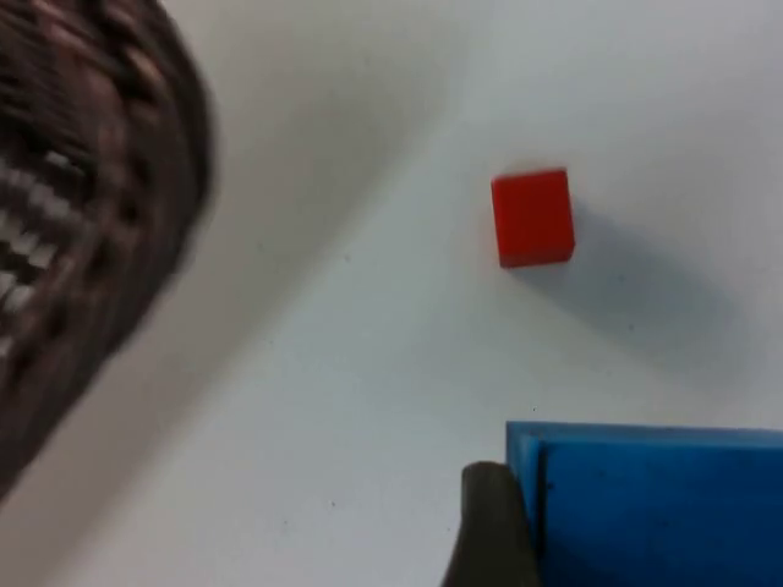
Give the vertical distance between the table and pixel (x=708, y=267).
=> about 0.0 in
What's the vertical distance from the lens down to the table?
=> about 12.0 in
